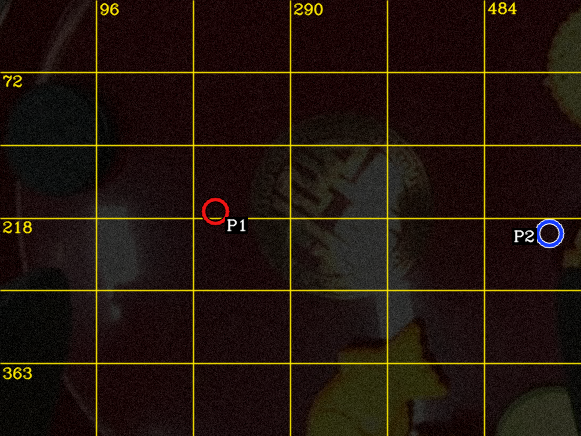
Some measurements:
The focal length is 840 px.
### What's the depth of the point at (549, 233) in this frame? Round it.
29cm

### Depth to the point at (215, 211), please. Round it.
33cm

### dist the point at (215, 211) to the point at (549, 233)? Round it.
13cm

